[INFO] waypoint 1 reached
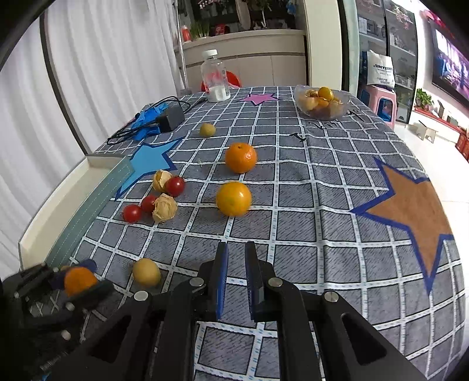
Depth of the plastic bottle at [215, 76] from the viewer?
The estimated depth of the plastic bottle at [215, 76] from the camera is 407 mm.
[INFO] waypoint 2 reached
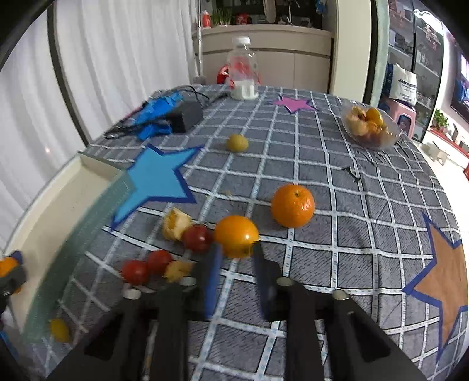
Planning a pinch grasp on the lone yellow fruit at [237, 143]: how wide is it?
The width of the lone yellow fruit at [237, 143] is 30 mm.
